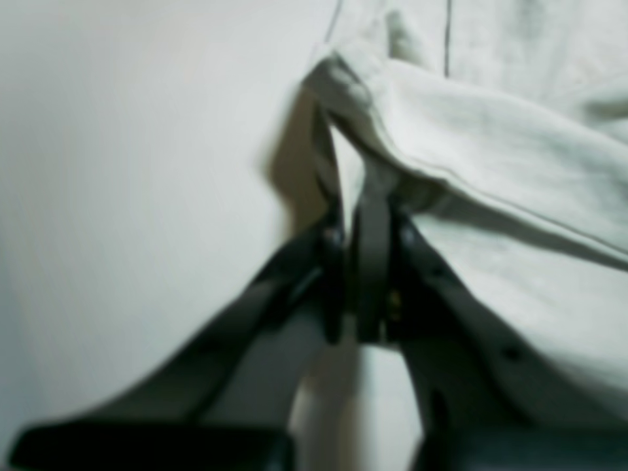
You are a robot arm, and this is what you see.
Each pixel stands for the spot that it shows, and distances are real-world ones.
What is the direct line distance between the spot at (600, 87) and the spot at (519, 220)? About 6.8 cm, straight-line.
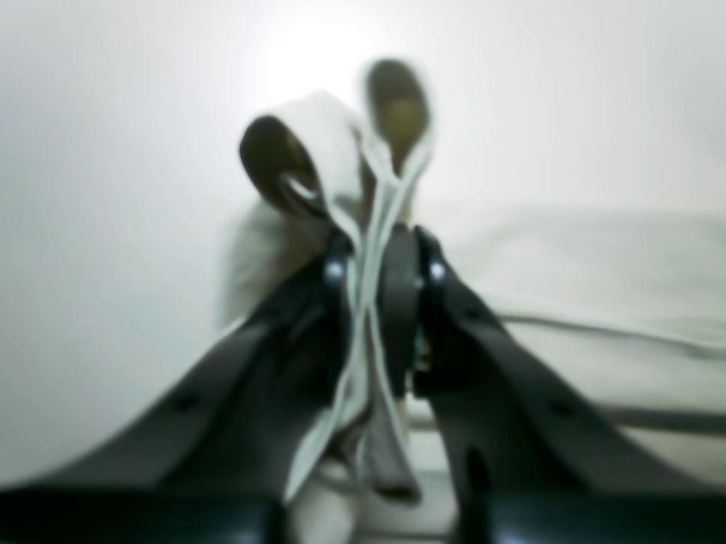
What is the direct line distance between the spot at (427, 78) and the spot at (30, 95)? About 19.1 cm, straight-line.
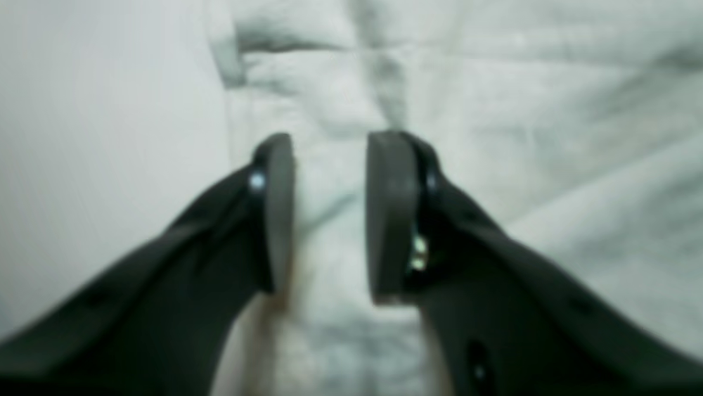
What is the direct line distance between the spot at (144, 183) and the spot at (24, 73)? About 5.4 cm, straight-line.
